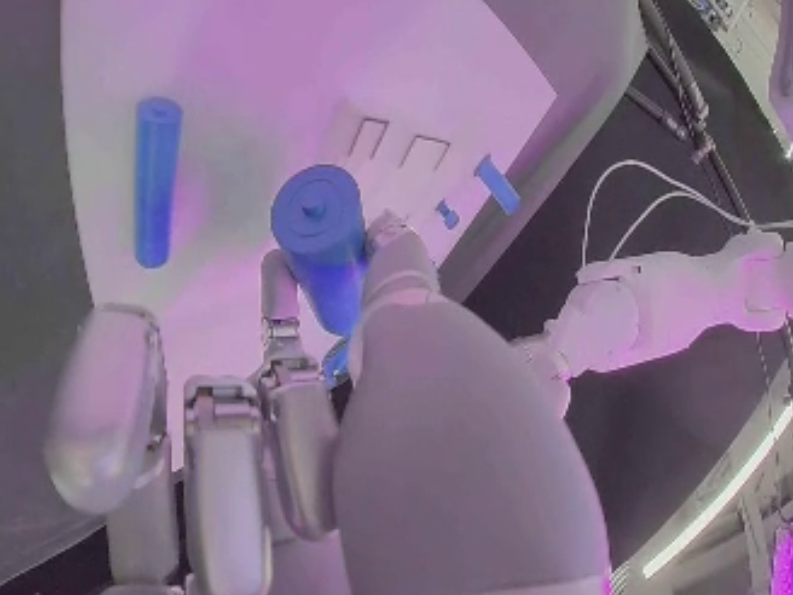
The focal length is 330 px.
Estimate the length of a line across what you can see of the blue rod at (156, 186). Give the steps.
Real size ≈ 4.9 cm
Edge pixels: (155, 267), (159, 98)
Size in pixels = √((159 - 155)² + (267 - 98)²) = 169 px
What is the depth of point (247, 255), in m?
0.165
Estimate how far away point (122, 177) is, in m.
0.090
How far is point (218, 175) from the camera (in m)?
0.119
